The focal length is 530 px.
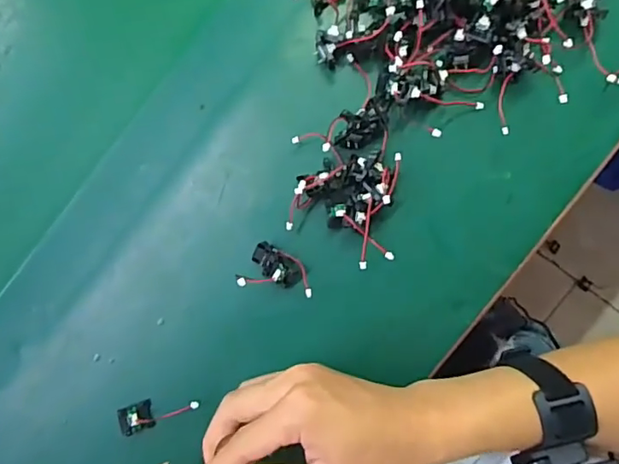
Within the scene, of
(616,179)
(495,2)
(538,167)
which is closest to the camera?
(495,2)

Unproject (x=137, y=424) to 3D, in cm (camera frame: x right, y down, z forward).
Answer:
(-13.1, 14.7, 40.2)

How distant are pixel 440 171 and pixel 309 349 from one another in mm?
164

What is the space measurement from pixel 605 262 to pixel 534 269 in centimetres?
13.5

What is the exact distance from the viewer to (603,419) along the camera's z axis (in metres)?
0.345

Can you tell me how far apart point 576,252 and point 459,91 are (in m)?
0.816

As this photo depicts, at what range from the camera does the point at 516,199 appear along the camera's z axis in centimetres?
39.4

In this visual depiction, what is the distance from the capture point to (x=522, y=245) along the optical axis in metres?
0.392

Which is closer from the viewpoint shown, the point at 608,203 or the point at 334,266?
the point at 334,266

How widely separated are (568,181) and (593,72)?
7.8cm

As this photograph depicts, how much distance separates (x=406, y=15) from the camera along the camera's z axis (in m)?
0.384

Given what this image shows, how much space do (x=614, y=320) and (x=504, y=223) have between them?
2.736ft

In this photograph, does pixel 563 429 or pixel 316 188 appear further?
pixel 316 188

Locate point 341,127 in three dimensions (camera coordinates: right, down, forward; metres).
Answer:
(0.023, -0.076, 0.389)

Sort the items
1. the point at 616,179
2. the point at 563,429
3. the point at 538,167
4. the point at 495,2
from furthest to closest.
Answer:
the point at 616,179
the point at 538,167
the point at 495,2
the point at 563,429

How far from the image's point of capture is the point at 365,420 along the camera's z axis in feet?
0.970

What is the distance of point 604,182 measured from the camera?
1059mm

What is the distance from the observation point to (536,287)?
42.58 inches

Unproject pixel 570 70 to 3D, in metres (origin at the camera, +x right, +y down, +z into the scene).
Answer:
(0.188, -0.116, 0.392)

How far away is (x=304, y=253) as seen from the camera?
15.79 inches

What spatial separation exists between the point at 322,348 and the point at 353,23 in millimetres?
240

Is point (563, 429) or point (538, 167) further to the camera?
point (538, 167)

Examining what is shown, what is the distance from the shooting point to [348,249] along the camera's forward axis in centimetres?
39.8
